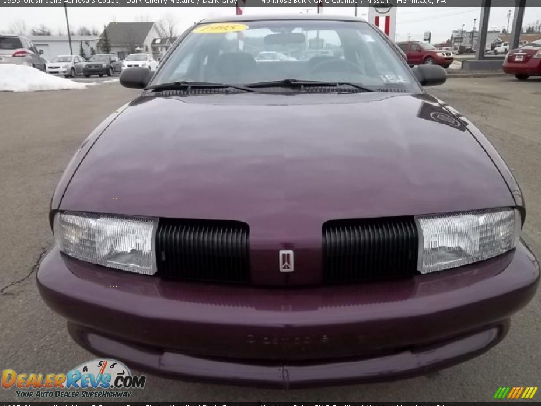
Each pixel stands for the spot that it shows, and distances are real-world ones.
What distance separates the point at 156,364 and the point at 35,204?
9.96ft

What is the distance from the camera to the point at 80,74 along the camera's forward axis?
2827cm

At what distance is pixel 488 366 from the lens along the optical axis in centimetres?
192

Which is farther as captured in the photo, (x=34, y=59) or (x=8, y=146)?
(x=34, y=59)

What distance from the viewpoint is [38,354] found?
2.01 metres

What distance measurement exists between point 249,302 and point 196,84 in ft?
4.92

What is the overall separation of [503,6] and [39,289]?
2520 centimetres

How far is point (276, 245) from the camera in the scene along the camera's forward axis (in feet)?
4.38

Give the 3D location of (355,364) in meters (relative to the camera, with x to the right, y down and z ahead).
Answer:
(0.27, 0.51, 1.38)

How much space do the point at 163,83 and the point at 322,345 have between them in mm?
1916

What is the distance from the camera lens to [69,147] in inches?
235

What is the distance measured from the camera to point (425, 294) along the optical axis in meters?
1.37

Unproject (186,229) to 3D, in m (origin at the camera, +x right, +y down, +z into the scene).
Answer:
(-0.27, 0.09, 1.42)

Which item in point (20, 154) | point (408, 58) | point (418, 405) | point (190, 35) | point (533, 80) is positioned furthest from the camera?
point (408, 58)

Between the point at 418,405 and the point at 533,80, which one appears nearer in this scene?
the point at 418,405

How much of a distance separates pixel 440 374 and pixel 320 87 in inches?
61.2

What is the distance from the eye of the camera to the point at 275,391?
1791mm

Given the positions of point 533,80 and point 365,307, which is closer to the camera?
point 365,307

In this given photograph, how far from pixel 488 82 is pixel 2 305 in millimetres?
15845

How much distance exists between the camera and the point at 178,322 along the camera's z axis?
1335 millimetres

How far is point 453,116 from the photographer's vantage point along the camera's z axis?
2104mm

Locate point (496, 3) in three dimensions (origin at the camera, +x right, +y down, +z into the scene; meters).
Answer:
(10.53, -9.32, 20.28)

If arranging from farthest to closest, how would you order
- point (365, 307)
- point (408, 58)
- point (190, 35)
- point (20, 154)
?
point (408, 58) → point (20, 154) → point (190, 35) → point (365, 307)
